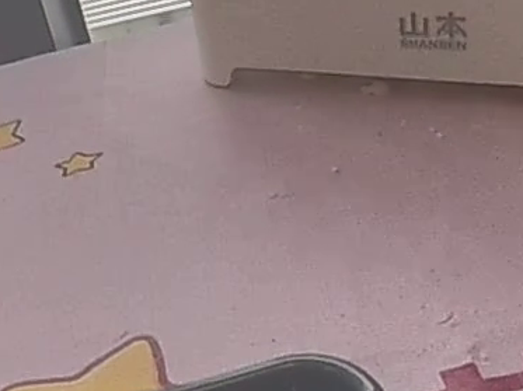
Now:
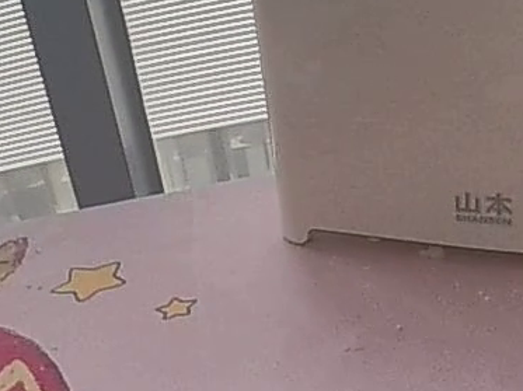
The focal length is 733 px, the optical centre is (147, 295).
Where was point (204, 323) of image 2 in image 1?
[109, 178]
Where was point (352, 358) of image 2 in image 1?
[279, 206]
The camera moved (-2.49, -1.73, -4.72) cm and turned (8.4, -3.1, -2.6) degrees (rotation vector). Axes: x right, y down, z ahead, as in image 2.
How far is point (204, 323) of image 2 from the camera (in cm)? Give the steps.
In image 1: (109, 178)
Lens distortion: small
Corrected for the turn = (109, 178) rotated by (-8.4, 3.1, 2.6) degrees = (152, 286)
Disparity in x = 152 - 204 = -52 px
Pixels from centre = 152 - 147 = 5 px
Depth = (focal length × move right - pixels from centre × move ahead) / disparity = (733 × (-2.49) - 5 × (-4.72)) / (-52) = (-1825.17 - (-23.6)) / (-52) = -1801.57 / (-52) = 34.6 cm
